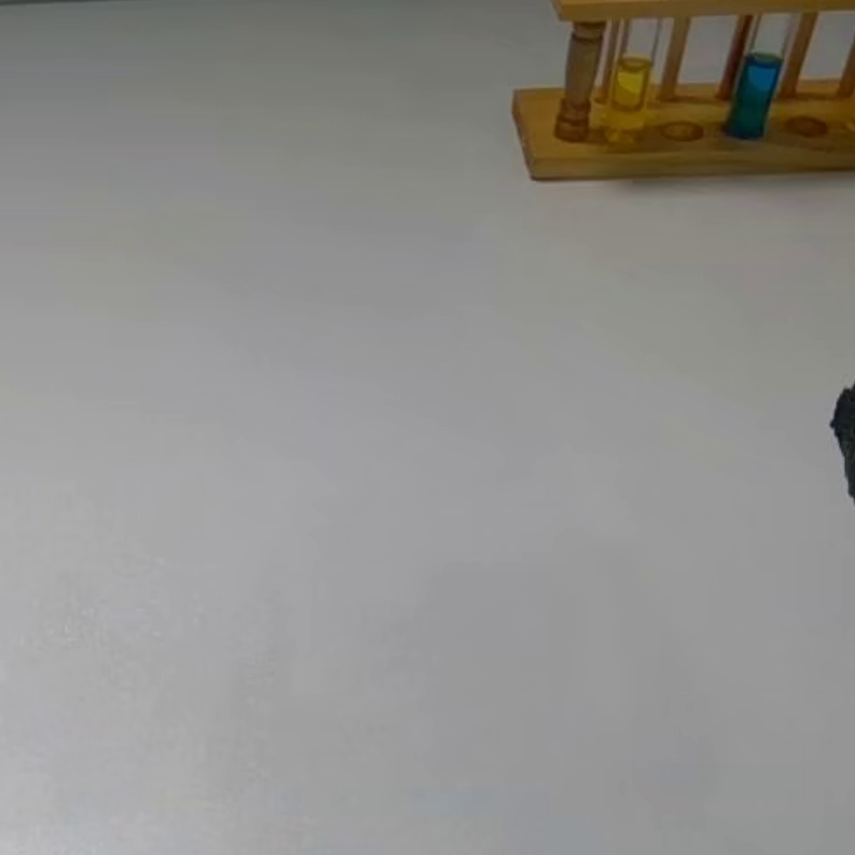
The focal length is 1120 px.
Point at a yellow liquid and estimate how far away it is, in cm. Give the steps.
Position in the image: (631, 69)
Opposite edges: (618, 146), (630, 55)
Span in the image = sqrt((630 - 618)**2 + (146 - 55)**2) = 92 px
Physical span ~ 4.5 cm
Depth = focal length * physical span / span in the image = 1120 * 4.5 / 92 = 54.8 cm
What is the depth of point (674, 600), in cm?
34.6
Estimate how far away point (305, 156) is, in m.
0.530
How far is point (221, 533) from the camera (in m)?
0.371
